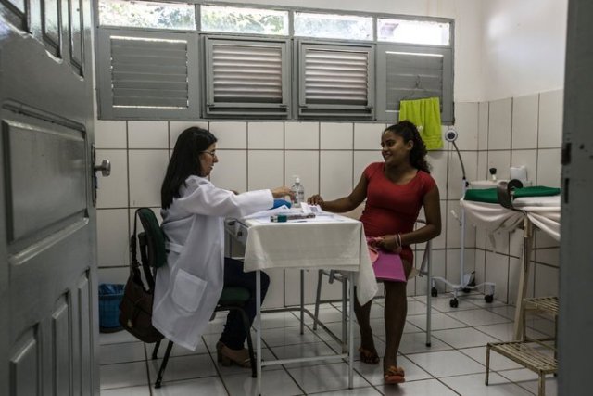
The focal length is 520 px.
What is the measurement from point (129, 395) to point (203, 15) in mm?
2316

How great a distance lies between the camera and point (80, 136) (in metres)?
1.24

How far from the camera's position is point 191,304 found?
2346 mm

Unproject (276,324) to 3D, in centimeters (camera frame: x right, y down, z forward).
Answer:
(-13, 80, 329)

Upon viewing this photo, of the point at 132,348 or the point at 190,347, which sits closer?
the point at 190,347

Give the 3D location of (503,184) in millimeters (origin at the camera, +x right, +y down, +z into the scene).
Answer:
(1071, -72, 2689)

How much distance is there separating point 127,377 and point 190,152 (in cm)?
112

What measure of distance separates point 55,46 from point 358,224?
5.05ft

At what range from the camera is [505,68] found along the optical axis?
12.1 ft

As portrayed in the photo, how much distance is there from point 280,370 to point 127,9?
2.36 metres

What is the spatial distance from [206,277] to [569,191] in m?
1.94

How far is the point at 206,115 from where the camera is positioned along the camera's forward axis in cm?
339

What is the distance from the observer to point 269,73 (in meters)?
3.49

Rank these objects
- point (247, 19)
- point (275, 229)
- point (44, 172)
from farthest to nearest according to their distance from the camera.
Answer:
point (247, 19)
point (275, 229)
point (44, 172)

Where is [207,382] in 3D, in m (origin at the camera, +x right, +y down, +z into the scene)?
(-0.42, 0.87, 2.44)

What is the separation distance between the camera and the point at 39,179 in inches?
35.0

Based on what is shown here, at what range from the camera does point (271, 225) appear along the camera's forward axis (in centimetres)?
221

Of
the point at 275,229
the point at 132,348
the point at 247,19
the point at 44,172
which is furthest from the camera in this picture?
the point at 247,19

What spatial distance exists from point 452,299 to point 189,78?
7.62ft

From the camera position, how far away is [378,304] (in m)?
3.73

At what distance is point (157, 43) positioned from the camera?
3293 millimetres

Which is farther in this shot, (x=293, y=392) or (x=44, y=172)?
(x=293, y=392)

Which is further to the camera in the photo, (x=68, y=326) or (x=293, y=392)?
(x=293, y=392)
